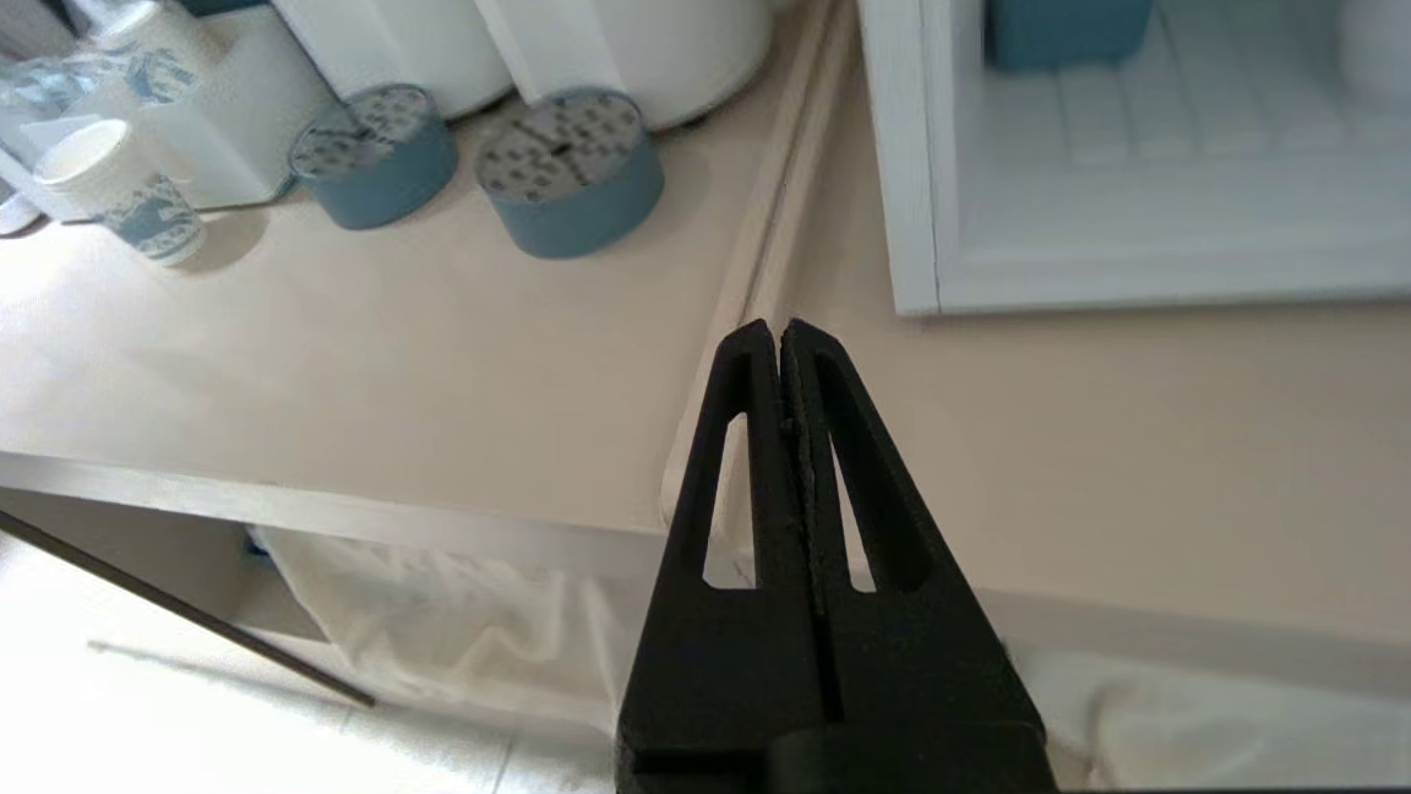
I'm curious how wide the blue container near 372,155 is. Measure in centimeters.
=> 11.1 cm
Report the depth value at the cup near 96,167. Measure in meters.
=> 0.592 m
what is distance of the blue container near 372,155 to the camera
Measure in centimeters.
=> 59.1 cm
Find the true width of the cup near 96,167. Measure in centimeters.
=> 6.4 cm
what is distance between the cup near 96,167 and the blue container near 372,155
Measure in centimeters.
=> 21.0 cm
